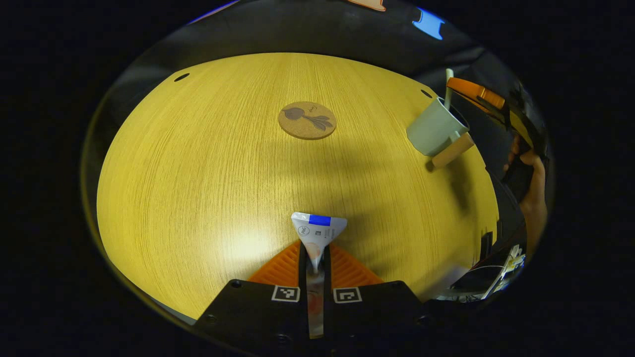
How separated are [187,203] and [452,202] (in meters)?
0.41

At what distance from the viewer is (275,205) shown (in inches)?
6.26

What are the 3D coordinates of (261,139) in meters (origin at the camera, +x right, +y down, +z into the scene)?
(-0.072, -0.059, 0.186)

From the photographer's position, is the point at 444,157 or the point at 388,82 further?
the point at 388,82

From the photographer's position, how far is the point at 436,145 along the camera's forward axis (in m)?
0.21

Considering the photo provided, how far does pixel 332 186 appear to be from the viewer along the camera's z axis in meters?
0.18

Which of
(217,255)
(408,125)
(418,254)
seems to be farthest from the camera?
(408,125)

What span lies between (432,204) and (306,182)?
0.644 ft

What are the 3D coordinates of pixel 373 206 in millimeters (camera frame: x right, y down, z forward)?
(65, 36, 179)

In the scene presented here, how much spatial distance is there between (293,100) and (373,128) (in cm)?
13.8

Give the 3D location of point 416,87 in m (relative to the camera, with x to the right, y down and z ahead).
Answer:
(0.384, -0.412, 0.429)

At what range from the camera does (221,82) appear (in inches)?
8.82

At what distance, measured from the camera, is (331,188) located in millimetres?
178

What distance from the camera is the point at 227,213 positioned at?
14.4cm

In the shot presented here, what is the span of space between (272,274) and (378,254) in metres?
0.12

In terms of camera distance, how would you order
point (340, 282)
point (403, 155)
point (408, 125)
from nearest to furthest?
point (340, 282) → point (403, 155) → point (408, 125)

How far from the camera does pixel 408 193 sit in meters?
0.20

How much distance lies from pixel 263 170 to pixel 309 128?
8.8 centimetres

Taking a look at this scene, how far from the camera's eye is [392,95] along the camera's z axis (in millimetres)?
317

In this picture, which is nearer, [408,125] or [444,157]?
[444,157]

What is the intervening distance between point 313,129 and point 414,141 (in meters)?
0.18

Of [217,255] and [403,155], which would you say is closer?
[217,255]

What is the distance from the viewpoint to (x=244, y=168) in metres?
0.17
